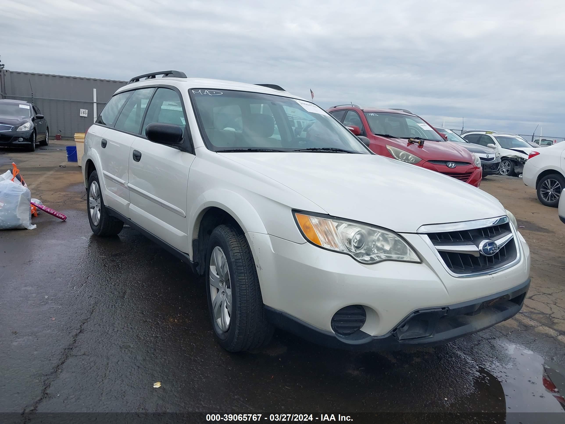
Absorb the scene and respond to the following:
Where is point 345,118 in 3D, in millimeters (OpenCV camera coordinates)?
(1296, -1934, 9281)

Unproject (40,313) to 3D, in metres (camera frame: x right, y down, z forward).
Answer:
(-1.77, 0.74, 3.29)

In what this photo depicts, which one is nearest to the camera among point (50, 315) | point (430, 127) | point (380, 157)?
point (50, 315)

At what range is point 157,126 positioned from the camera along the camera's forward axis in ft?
10.4

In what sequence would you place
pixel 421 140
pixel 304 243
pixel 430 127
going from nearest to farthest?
pixel 304 243, pixel 421 140, pixel 430 127

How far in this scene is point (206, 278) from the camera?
10.1 feet

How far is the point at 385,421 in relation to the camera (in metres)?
2.33

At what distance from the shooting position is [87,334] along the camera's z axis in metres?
3.03

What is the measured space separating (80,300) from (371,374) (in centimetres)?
232

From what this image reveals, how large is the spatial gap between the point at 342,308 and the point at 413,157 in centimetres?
597

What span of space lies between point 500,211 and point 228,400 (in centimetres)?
196

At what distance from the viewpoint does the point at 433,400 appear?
2531mm

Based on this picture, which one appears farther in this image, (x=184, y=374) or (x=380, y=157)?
(x=380, y=157)

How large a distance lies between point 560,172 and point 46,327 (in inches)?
379

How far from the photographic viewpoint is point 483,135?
16.1m

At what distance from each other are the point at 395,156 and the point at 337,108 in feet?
7.67

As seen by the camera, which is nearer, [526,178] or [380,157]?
[380,157]

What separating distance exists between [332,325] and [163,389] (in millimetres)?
1014

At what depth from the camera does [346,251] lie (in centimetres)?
224

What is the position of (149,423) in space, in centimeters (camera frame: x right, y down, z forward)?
(-65, 104, 221)

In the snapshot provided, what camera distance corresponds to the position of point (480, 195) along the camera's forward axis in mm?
2949

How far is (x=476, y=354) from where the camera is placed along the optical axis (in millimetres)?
3082

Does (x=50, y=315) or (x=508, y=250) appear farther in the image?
(x=50, y=315)
